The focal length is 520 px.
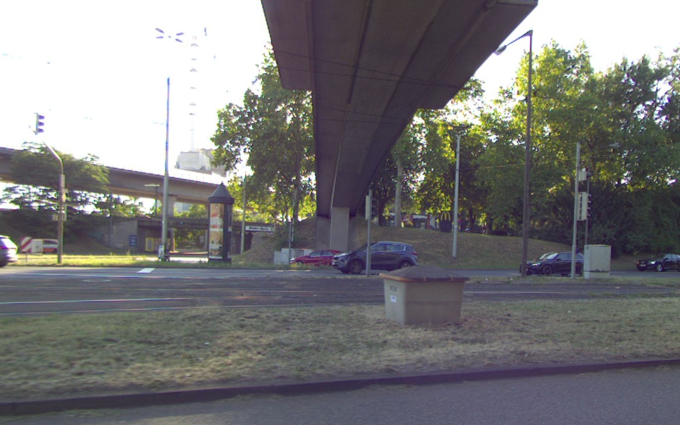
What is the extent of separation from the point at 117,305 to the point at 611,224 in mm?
47892

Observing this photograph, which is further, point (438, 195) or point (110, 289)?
point (438, 195)

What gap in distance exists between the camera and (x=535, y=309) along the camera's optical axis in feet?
31.8

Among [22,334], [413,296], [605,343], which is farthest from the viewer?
[413,296]

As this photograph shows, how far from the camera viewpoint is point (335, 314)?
862 cm

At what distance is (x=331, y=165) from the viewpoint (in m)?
33.9

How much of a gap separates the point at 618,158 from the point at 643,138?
2790mm

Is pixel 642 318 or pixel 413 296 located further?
pixel 642 318

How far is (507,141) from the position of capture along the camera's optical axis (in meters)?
48.4

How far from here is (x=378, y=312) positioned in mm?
8864

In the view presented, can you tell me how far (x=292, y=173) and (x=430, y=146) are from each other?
50.1ft

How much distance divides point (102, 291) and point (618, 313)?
33.9ft

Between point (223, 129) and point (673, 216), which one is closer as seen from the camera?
point (223, 129)

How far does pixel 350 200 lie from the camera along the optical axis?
158 feet

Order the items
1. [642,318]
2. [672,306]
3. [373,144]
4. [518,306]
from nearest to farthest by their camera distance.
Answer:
[642,318] → [518,306] → [672,306] → [373,144]

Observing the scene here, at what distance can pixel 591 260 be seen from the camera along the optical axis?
2191 cm

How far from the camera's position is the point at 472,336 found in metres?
6.80

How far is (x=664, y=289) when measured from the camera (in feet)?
50.2

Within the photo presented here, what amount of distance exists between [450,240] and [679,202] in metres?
28.5

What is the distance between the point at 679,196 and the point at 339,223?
126 ft

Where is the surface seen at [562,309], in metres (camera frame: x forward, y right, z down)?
(9.98, 4.40, 1.83)

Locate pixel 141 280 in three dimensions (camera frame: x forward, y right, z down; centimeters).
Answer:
(1326, -502, 167)

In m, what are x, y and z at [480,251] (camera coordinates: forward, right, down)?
(43.65, 11.96, 3.21)
